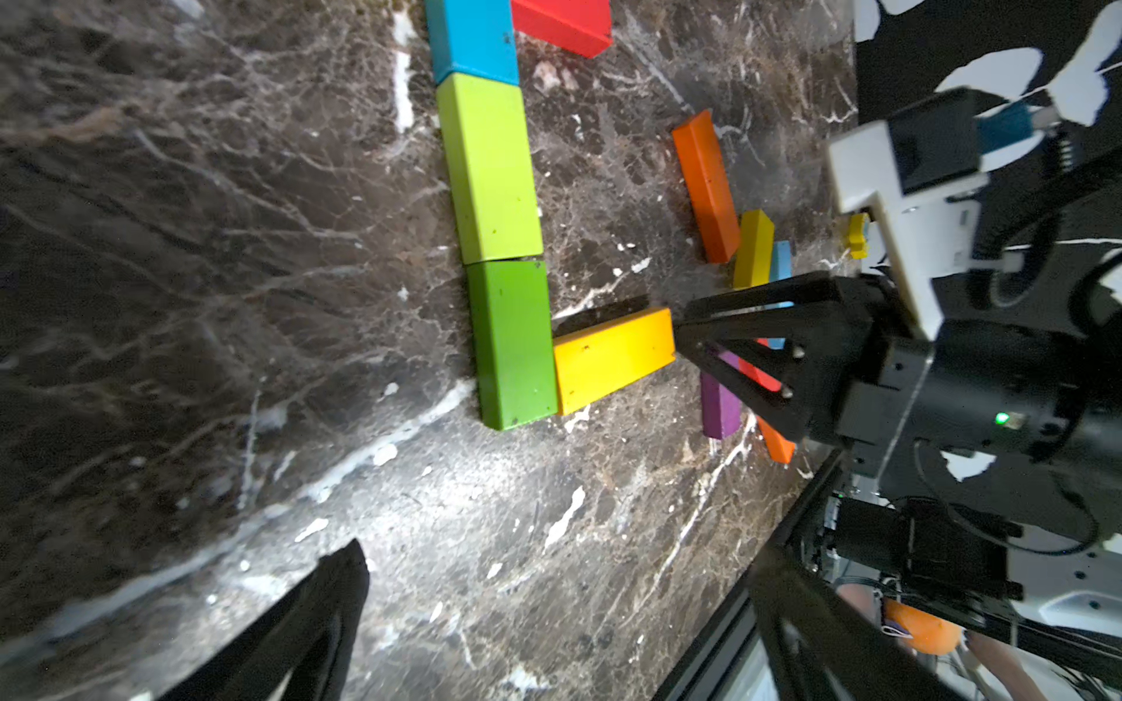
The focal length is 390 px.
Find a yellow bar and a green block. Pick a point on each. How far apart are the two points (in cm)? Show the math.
Yellow bar: at (617, 351), depth ≈ 19.2 cm
Green block: at (481, 108), depth ≈ 14.1 cm
Offset in the image plane ≈ 10.1 cm
Depth offset = 19.2 − 14.1 = 5.1 cm
Distance = √(offset in the image plane² + depth offset²) = √(10.1² + 5.1²) = 11.3 cm
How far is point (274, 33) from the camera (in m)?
0.11
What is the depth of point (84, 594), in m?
0.09
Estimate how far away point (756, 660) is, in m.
0.34
